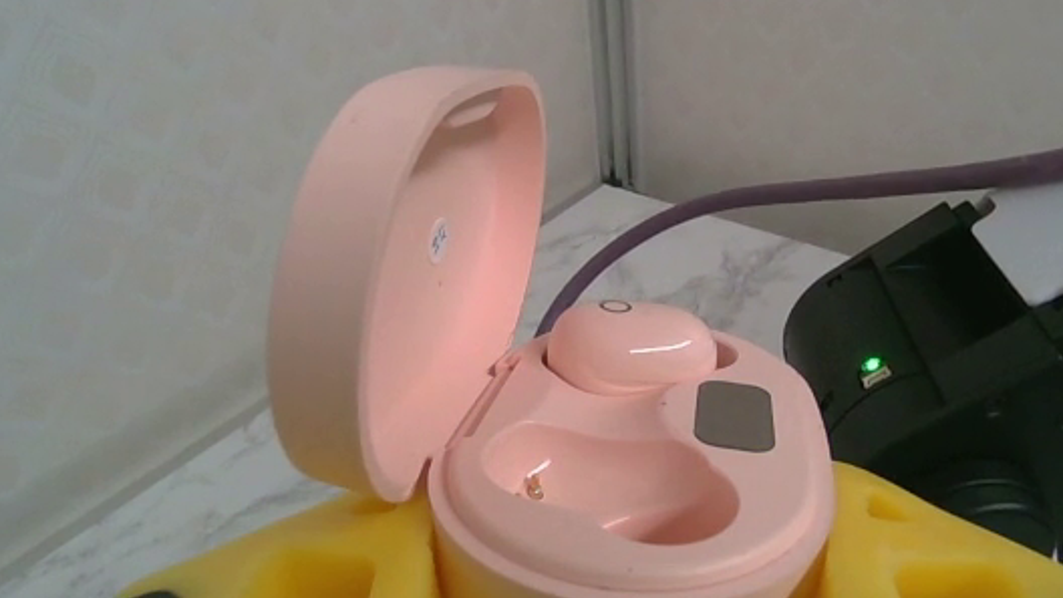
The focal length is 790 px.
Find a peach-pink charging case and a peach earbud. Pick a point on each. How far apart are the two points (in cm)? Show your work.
Peach-pink charging case: pixel (625, 562), depth ≈ 6.4 cm
Peach earbud: pixel (613, 347), depth ≈ 9.6 cm
Offset in the image plane ≈ 1.5 cm
Depth offset = 9.6 - 6.4 = 3.2 cm
Straight-line distance = √(offset in the image plane² + depth offset²) = √(1.5² + 3.2²) = 3.5 cm
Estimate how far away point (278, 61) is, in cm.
55.5
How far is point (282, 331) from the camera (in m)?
0.065
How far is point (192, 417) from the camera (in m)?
0.587
